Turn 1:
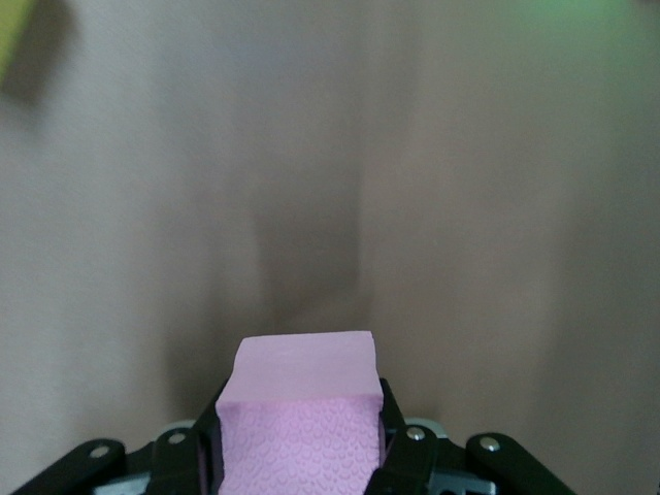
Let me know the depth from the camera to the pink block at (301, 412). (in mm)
Approximately 124 millimetres.
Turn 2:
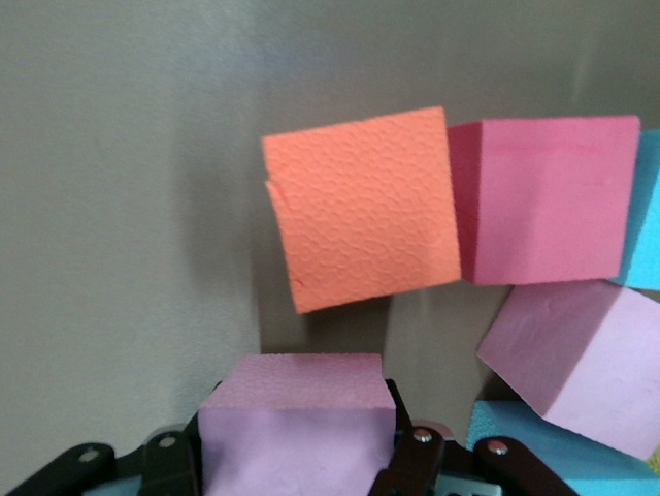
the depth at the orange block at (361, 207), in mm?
Approximately 127 millimetres.
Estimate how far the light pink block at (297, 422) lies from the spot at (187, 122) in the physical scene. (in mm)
Approximately 132 millimetres.
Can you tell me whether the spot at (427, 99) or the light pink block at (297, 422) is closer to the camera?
The light pink block at (297, 422).
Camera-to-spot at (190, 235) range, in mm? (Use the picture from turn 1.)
Approximately 223 millimetres.
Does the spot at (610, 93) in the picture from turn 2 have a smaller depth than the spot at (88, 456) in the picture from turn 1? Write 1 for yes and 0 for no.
0
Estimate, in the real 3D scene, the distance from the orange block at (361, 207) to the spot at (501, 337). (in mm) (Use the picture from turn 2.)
Approximately 126 millimetres.
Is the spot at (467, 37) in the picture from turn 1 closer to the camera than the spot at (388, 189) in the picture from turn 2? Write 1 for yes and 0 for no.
0
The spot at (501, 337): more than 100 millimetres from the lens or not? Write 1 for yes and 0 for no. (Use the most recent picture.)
1
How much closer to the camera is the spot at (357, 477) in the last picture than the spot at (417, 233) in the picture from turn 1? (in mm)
162 millimetres.
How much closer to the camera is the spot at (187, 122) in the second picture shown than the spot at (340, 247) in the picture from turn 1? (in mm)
84 millimetres.
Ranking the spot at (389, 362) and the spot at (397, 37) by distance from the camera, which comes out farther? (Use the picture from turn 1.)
The spot at (389, 362).
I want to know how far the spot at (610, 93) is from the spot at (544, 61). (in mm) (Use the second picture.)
Approximately 40 millimetres.
